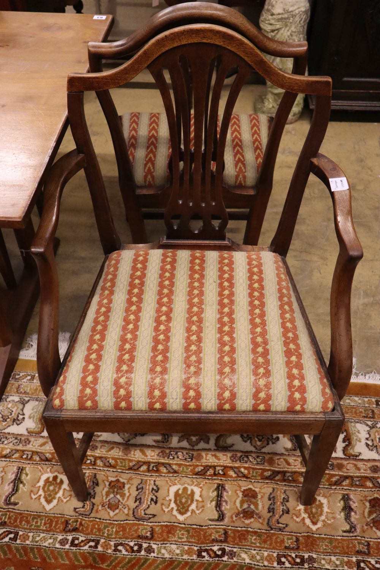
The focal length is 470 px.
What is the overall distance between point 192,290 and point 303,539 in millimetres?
754

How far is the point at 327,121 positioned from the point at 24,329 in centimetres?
128

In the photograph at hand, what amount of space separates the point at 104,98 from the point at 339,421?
3.03 ft

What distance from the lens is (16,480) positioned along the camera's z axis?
139 centimetres

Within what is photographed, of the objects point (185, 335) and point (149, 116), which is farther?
point (149, 116)

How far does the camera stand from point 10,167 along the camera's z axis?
44.1 inches

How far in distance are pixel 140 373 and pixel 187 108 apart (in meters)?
0.62

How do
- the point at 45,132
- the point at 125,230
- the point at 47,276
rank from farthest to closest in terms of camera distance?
the point at 125,230 → the point at 45,132 → the point at 47,276

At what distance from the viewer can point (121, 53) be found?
3.45ft

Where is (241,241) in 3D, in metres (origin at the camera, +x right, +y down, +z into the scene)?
(0.23, -0.20, 2.09)

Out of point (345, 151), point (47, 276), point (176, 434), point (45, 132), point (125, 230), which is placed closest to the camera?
point (47, 276)

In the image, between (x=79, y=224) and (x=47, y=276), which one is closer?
(x=47, y=276)

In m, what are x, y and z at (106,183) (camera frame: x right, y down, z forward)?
(-0.42, -0.51, 2.34)

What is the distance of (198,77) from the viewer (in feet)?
3.34

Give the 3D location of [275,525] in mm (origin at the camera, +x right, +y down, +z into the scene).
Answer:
(237, 667, 1296)

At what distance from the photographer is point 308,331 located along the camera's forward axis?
3.67 ft

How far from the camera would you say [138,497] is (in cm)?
135

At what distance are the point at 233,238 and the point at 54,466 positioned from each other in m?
1.18

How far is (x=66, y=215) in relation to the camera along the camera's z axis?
2.21m

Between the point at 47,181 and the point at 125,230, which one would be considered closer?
the point at 47,181

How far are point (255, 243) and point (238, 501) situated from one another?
868mm

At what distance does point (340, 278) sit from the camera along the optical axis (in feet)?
3.23

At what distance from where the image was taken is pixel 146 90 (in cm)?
294
